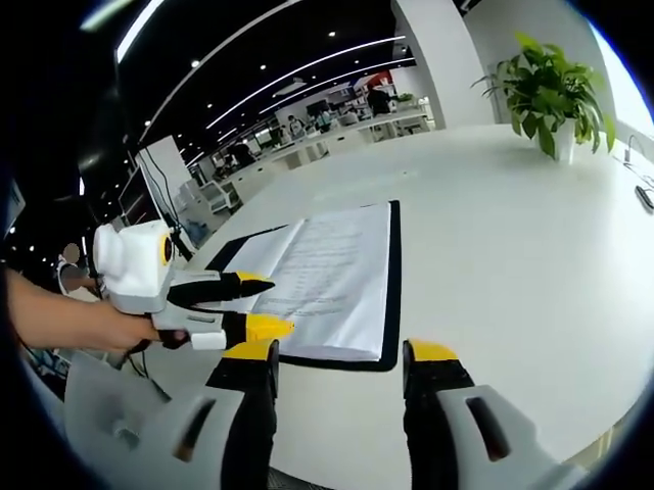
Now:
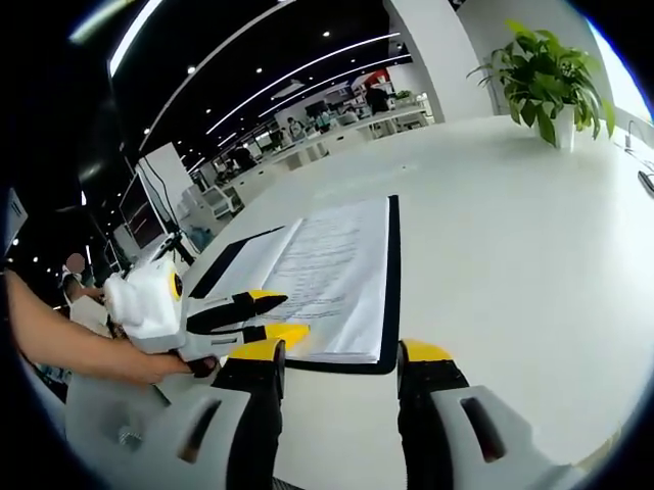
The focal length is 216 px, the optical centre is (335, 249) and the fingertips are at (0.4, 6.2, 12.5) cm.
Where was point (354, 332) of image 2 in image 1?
[355, 330]
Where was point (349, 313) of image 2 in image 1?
[350, 312]
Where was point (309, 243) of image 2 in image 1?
[311, 243]
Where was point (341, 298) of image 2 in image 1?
[343, 297]
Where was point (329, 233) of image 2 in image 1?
[331, 235]
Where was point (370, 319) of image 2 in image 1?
[371, 317]
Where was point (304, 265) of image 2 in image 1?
[305, 264]
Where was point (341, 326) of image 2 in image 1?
[342, 324]
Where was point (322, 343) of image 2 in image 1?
[322, 340]
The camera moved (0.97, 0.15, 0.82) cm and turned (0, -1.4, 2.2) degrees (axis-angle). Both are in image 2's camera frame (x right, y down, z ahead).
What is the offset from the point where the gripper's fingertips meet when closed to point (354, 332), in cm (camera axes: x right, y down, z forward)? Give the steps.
In image 1: (355, 330)
Lens distortion: small
Corrected for the turn = (355, 330) rotated by (0, 1.4, -2.2) degrees = (363, 329)
Shift in x = 363 - 354 = 9 px, too small to triangulate
Depth ≈ 18.2 cm
Right of the camera ≈ 1.7 cm
Down from the camera ≈ 7.4 cm
Offset = (right, down, depth) - fingertips = (1.7, 7.4, 18.2) - (0.4, 6.2, 12.5) = (1.3, 1.2, 5.7) cm
Between the fingers? no
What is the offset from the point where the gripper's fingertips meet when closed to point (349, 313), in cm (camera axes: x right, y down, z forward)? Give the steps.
In image 1: (350, 312)
Lens distortion: small
Corrected for the turn = (350, 312) rotated by (0, 1.4, -2.2) degrees = (358, 311)
Shift in x = 358 - 349 = 9 px, too small to triangulate
Depth ≈ 20.1 cm
Right of the camera ≈ 1.4 cm
Down from the camera ≈ 6.2 cm
Offset = (right, down, depth) - fingertips = (1.4, 6.2, 20.1) - (0.4, 6.2, 12.5) = (1.0, 0.0, 7.6) cm
Between the fingers? no
